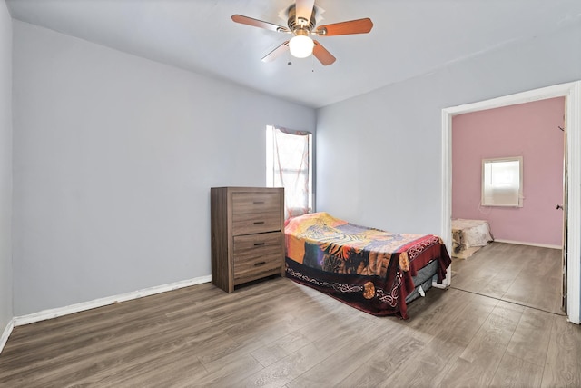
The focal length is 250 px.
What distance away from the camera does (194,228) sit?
2.97m

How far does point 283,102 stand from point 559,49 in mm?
2911

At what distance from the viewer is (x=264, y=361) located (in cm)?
162

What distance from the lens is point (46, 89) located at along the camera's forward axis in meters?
2.16

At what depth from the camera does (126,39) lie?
229 centimetres

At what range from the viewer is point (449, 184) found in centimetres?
285

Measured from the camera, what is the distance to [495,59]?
247 cm

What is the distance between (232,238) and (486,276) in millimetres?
3113

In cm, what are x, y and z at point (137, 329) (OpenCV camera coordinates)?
(-120, 106, 200)

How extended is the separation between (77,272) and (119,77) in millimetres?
1859

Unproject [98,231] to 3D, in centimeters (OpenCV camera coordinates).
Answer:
(-180, 35, 238)

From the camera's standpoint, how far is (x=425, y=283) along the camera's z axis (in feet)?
8.73

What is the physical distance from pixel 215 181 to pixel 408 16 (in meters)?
2.49

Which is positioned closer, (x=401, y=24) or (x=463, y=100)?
(x=401, y=24)

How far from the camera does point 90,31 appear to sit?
7.14 feet

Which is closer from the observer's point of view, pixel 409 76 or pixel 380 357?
pixel 380 357

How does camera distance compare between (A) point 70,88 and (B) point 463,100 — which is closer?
(A) point 70,88

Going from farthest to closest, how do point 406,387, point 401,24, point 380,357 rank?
point 401,24, point 380,357, point 406,387

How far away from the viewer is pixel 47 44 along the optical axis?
7.09 feet

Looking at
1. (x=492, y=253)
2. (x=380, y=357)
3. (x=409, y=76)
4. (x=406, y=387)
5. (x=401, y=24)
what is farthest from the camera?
(x=492, y=253)

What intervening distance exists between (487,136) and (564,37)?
362cm

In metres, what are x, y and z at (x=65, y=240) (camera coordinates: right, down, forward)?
(-1.97, 0.41, 2.23)

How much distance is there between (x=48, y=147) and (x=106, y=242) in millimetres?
941
